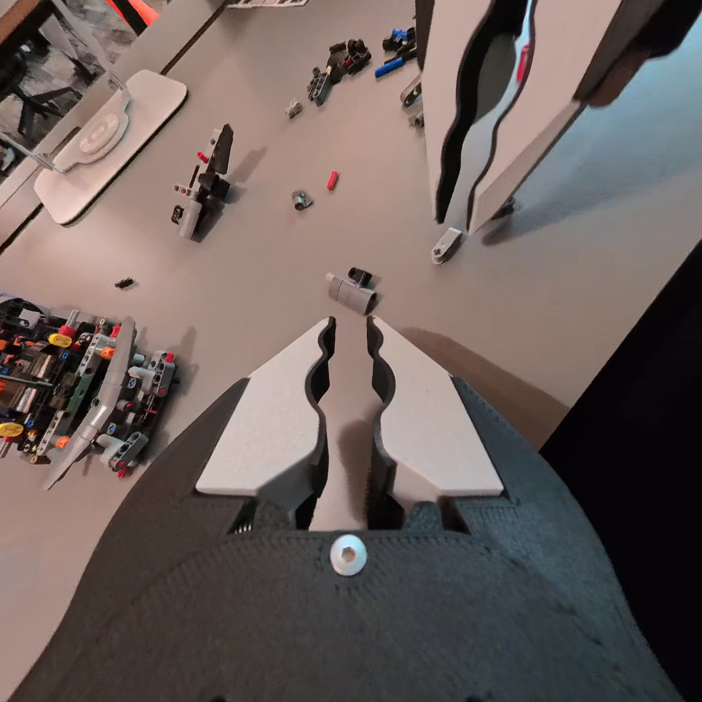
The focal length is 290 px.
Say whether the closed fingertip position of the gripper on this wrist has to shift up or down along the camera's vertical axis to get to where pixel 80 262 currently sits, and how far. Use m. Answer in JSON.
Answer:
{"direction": "up", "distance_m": 0.078}

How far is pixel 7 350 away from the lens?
0.22 metres

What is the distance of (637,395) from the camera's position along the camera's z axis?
0.13 metres

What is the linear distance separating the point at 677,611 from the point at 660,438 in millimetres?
60

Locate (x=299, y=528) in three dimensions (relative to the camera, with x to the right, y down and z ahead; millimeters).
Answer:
(-27, 94, 156)

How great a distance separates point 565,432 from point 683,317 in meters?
0.07

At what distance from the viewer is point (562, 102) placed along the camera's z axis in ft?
0.34

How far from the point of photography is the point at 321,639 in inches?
1.60

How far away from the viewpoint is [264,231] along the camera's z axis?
0.24 metres

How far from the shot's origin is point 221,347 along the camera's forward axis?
0.21m

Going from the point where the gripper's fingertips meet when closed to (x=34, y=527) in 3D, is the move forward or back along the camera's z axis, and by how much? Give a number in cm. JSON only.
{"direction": "forward", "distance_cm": 6.3}

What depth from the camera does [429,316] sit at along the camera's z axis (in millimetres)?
171

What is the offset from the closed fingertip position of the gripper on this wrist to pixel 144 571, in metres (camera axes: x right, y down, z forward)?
(-0.036, 0.053, -0.101)

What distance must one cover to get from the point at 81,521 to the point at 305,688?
25.7 centimetres

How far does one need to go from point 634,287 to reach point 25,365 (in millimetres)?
378

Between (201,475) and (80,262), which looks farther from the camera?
(80,262)

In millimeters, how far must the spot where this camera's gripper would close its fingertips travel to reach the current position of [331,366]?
40

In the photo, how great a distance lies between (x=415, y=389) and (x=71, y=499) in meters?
0.27

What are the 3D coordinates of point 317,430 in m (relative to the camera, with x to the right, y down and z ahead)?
(-0.009, 0.021, 0.076)

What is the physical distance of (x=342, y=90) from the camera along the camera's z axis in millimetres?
263

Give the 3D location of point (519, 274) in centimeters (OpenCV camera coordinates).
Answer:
(9.3, -4.2, 16.2)

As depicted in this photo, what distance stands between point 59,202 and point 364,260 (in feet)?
1.38

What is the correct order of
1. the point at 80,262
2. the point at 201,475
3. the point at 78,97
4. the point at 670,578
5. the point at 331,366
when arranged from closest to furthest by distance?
1. the point at 201,475
2. the point at 670,578
3. the point at 331,366
4. the point at 80,262
5. the point at 78,97

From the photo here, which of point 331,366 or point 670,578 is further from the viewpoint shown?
point 331,366

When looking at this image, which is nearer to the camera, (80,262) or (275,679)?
(275,679)

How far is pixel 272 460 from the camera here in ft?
0.23

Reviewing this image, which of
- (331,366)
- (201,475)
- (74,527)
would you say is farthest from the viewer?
(74,527)
